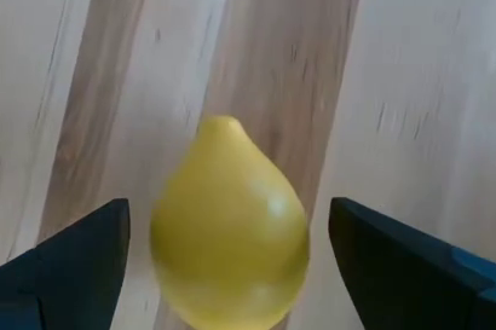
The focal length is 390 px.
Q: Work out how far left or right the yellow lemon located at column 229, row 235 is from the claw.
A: The horizontal offset in the image from the tool tip to the yellow lemon located at column 229, row 235 is 0.2 centimetres left.
